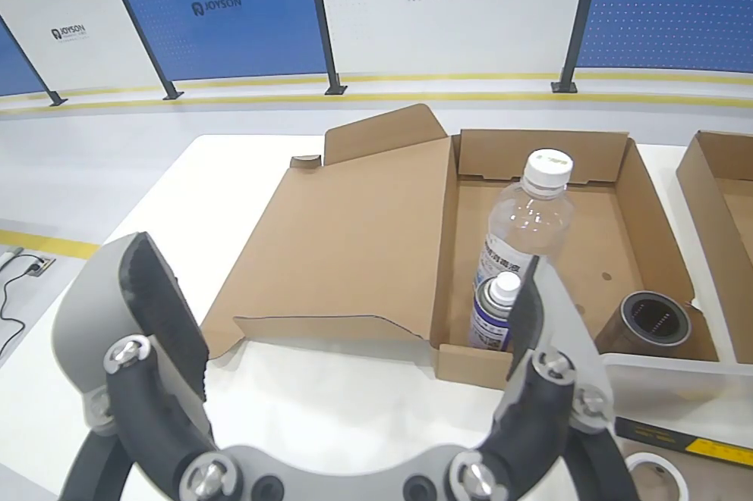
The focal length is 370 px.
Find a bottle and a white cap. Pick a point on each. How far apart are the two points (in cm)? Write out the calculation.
Bottle: at (530, 214), depth: about 27.2 cm
White cap: at (548, 170), depth: about 24.9 cm
Difference across the image: about 2.9 cm
Depth difference = 27.2 - 24.9 = 2.3 cm
Straight-line distance = sqrt(difference across the image^2 + depth difference^2) = sqrt(2.9^2 + 2.3^2) = 3.7 cm
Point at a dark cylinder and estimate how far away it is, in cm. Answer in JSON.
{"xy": [649, 322], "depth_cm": 29.1}
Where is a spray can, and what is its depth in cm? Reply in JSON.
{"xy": [493, 300], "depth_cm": 27.9}
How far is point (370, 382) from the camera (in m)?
0.354
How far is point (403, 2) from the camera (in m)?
2.090
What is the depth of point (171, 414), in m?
0.074
